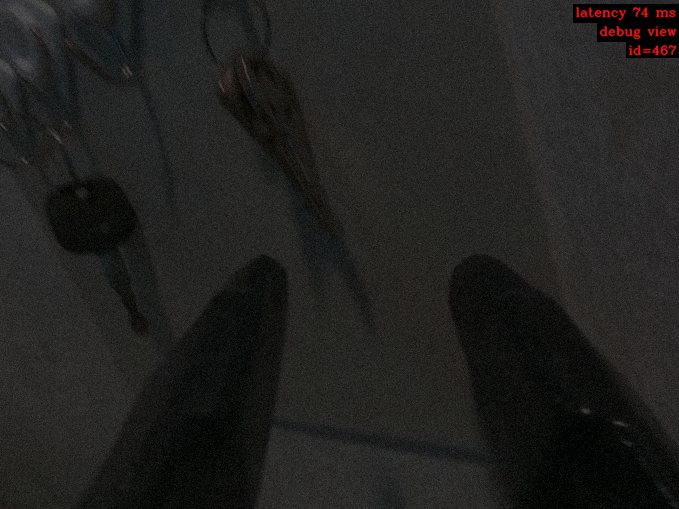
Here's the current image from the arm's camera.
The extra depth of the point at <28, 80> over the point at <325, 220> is 6.0 centimeters.
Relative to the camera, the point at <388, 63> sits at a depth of 10.3 centimeters.
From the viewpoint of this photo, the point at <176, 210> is 17.5 centimeters away.
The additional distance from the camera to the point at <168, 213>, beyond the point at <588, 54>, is 9.7 centimeters.
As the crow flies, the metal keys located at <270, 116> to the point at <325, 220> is 3.3 centimeters.
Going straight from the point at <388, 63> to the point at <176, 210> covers 11.0 centimeters.
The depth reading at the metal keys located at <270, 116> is 11.2 centimeters.
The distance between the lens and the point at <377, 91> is 10.8 centimeters.
